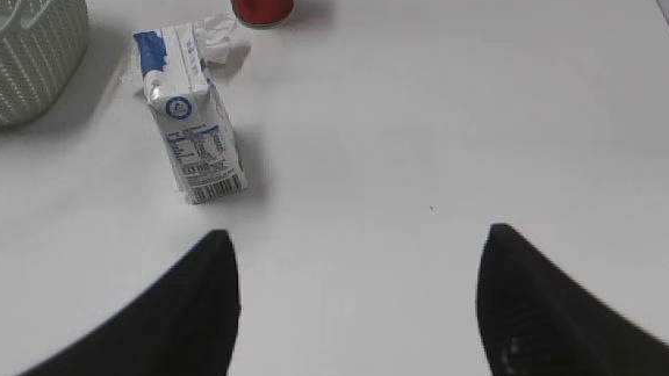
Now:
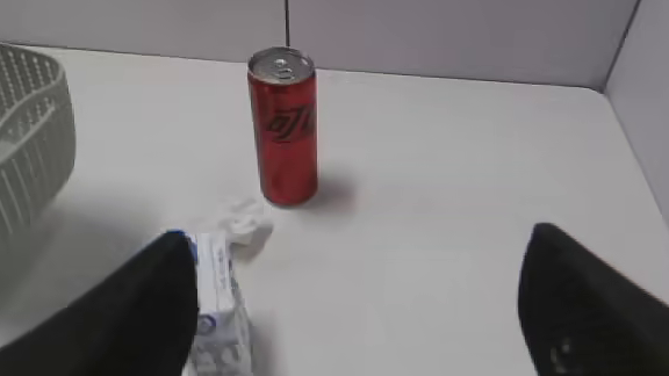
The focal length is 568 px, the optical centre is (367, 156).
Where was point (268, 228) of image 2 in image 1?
[245, 47]
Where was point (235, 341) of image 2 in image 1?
[215, 128]
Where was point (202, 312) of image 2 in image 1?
[175, 95]
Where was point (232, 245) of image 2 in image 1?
[209, 63]
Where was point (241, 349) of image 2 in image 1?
[223, 139]
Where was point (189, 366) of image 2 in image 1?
[173, 160]
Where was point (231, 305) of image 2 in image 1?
[206, 88]
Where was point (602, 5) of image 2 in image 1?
out of view
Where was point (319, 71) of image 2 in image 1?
out of view
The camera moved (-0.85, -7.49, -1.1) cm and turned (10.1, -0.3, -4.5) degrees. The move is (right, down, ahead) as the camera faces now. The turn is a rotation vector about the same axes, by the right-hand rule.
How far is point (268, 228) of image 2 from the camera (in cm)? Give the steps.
Match in image 1: (245, 47)
Lens distortion: small
Corrected for the turn = (245, 47) rotated by (-10.1, 0.3, 4.5) degrees = (255, 140)
Shift in y = 140 - 228 = -88 px
Pixels from centre = 140 - 156 = -16 px
Depth = (focal length * move down - pixels from centre * move ahead) / shift = (568 * (-7.49) - (-16) * (-1.1)) / (-88) = (-4254.32 - 17.6) / (-88) = -4271.92 / (-88) = 48.5 cm
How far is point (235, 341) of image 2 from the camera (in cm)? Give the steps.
Match in image 1: (215, 128)
Lens distortion: small
Corrected for the turn = (215, 128) rotated by (-10.1, 0.3, 4.5) degrees = (216, 217)
Shift in y = 217 - 341 = -124 px
Pixels from centre = 217 - 156 = 61 px
Depth = (focal length * move down - pixels from centre * move ahead) / shift = (568 * (-7.49) - 61 * (-1.1)) / (-124) = (-4254.32 - (-67.1)) / (-124) = -4187.22 / (-124) = 33.8 cm
